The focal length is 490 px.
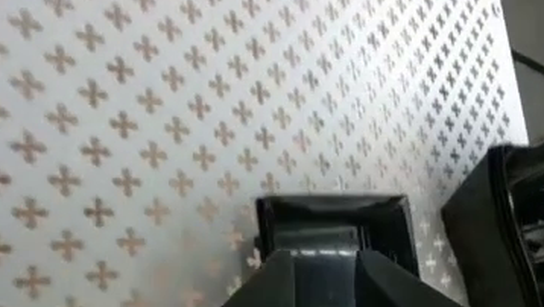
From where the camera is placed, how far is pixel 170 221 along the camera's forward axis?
0.138 m

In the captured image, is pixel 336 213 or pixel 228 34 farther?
pixel 228 34

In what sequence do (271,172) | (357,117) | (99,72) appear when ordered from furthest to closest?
(357,117) → (271,172) → (99,72)

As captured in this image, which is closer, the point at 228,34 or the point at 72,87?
the point at 72,87

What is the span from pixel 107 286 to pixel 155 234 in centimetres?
1.9

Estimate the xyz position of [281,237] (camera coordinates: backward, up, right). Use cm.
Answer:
(-13.9, -2.4, 0.3)

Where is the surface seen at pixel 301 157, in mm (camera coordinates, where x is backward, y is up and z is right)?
(-174, -2, 10)

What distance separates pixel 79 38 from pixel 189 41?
0.034 meters

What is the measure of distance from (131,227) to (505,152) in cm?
13.8

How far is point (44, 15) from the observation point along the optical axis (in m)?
0.132

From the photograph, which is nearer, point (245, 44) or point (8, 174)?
point (8, 174)

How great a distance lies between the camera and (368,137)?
7.84 inches

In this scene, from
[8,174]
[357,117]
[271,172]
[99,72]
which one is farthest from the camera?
[357,117]

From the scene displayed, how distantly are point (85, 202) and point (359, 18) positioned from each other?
0.462ft

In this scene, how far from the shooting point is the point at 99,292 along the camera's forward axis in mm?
121

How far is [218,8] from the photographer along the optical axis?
0.169 m

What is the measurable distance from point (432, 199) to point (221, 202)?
0.353ft

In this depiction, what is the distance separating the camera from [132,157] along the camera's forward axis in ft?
0.449

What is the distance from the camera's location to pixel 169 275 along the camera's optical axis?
5.25 inches

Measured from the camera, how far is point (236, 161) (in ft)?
0.515

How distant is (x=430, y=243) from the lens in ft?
0.676

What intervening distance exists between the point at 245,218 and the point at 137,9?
0.227 feet

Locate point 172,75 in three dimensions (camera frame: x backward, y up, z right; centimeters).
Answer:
(-15.1, 2.3, -3.0)
